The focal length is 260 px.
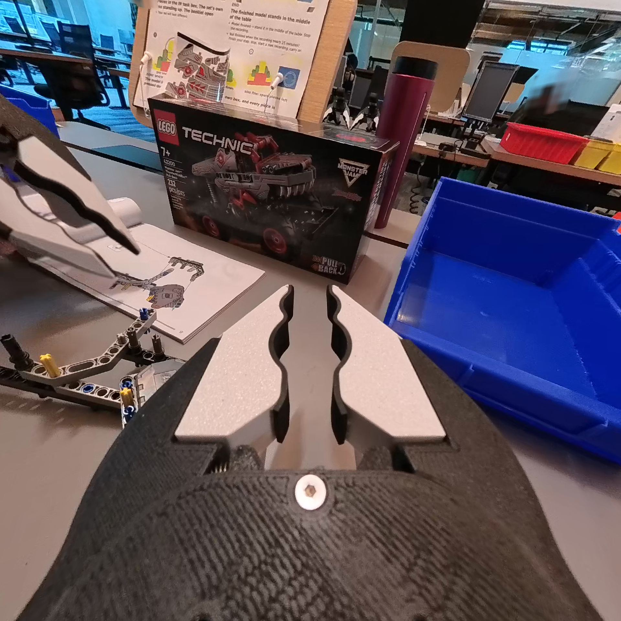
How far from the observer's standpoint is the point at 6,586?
110 mm

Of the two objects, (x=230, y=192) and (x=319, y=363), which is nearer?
(x=319, y=363)

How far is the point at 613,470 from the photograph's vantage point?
18.5cm

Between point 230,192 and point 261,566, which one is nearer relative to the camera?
point 261,566

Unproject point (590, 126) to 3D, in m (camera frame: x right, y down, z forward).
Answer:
(1.679, -1.106, 1.565)

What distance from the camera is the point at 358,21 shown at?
4446 millimetres

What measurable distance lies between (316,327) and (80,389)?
17.5 centimetres

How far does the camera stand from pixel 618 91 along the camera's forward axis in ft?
14.914

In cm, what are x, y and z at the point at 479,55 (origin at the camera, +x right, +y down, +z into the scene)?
(293.5, -443.5, 452.5)

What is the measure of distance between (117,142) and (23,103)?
0.999ft

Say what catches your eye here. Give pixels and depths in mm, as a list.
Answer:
- maroon bottle (406,134): 370 mm
- black Lego set box (268,188): 281 mm
- blue bin (504,302): 329 mm
- printed sheet (235,50): 363 mm
- assembly (91,363): 160 mm

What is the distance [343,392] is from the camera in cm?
7.4

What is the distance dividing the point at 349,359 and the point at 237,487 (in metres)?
0.048

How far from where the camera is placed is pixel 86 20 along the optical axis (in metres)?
4.364

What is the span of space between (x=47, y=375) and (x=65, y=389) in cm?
1.2

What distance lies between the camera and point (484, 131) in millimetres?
2016

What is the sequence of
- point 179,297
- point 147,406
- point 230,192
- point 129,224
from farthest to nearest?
point 129,224
point 230,192
point 179,297
point 147,406

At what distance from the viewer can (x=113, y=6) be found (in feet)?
14.180
